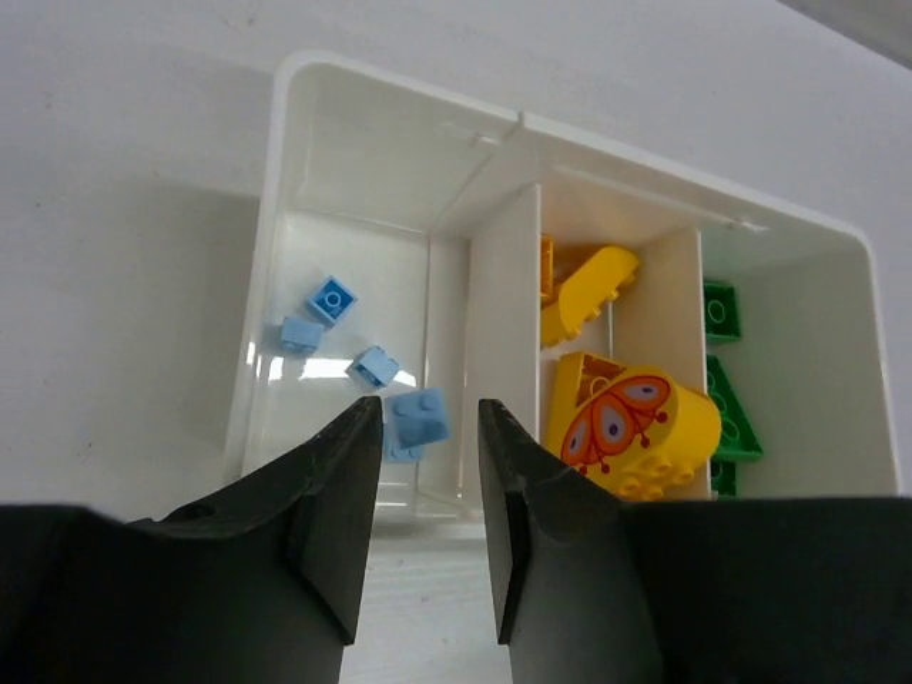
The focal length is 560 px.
**Question:** Find the left/right offset of the yellow-orange lego located at 606,271 relative to the tips of the gripper. [centimeters]
**Answer:** Right 7.8 centimeters

**Question:** Along the gripper's forward direction, how far do the fingertips have left to the small light blue square brick located at 299,335 in centimeters?
**Answer:** 6.7 centimeters

**Question:** How far should I advance the hand so its fingertips are level with the yellow-orange lego located at 606,271 in centimeters?
**Answer:** 11.9 centimeters

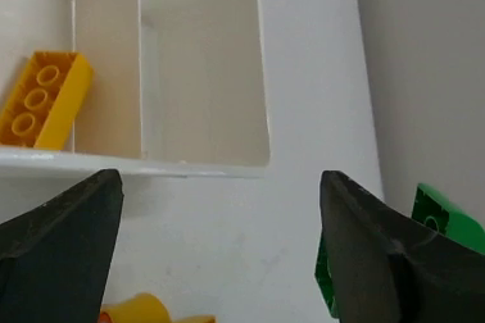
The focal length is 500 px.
**Question:** Find the left/right offset of the yellow-orange lego located at 36,118 relative to the tips of the gripper. [centimeters]
**Answer:** Left 10.4 centimeters

**Question:** Along the gripper's forward direction, how far do the fingertips have left to the yellow-orange lego located at 36,118 in centimeters?
**Answer:** 8.7 centimeters

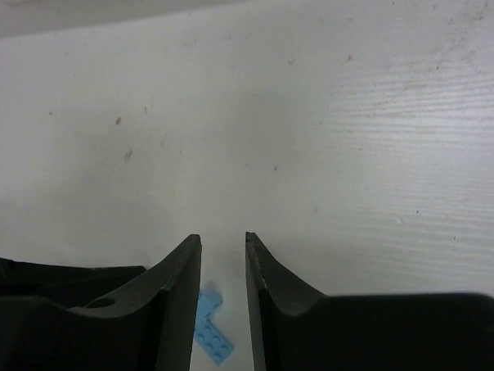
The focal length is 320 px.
**Question:** Find the left/right offset of the small light blue lego located at 209,337 relative to the tips of the gripper. [centimeters]
**Answer:** Left 1.0 centimeters

